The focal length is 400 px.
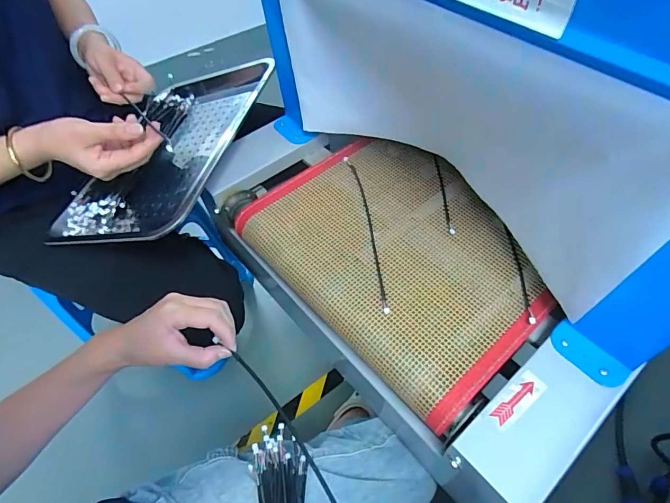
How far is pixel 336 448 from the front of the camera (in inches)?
20.34

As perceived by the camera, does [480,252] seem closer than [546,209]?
No

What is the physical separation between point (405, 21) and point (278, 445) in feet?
1.577

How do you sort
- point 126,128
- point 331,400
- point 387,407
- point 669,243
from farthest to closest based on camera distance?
point 331,400, point 387,407, point 126,128, point 669,243

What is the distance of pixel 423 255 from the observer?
1.705 ft

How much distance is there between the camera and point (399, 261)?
0.515 meters

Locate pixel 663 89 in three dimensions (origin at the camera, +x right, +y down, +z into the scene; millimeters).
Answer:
(204, -100, 236)

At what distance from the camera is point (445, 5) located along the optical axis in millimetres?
329

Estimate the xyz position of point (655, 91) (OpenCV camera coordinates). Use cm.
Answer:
(20.3, -10.1, 24.1)

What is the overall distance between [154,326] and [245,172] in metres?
0.310

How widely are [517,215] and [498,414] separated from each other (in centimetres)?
22.7

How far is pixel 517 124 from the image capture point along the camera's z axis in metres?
0.388

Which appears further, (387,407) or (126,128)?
(387,407)

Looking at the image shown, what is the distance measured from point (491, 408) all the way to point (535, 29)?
329 mm

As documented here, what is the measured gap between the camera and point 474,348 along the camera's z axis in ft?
1.421

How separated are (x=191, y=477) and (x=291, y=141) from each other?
0.489 m

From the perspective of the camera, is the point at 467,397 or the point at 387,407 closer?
the point at 467,397

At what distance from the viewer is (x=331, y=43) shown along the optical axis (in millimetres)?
519

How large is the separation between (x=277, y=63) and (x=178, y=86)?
9.87 inches

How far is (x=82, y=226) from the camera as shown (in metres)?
0.643

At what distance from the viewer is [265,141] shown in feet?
2.203

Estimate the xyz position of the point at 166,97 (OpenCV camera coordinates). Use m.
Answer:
(-0.316, -0.291, 0.796)

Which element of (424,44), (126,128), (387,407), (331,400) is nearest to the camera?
(424,44)
